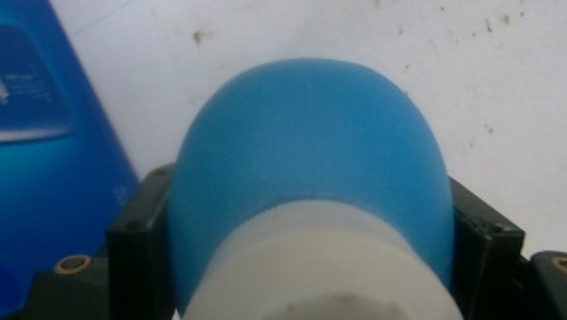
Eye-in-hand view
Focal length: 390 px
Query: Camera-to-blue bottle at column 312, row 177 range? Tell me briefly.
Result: Approximately 7.2 centimeters.
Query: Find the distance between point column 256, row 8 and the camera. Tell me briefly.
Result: Somewhere near 25.6 centimeters.
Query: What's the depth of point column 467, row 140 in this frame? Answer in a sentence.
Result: I'd say 26.9 centimeters.
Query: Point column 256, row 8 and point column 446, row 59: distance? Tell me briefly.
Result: Around 12.7 centimeters.
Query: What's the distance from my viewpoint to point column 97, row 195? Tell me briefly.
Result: 22.8 centimeters.
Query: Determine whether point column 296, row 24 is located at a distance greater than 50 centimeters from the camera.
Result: no
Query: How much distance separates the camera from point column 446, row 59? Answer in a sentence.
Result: The depth is 25.9 centimeters.
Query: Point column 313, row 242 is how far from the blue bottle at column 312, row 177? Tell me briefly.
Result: Roughly 1.9 centimeters in a straight line.
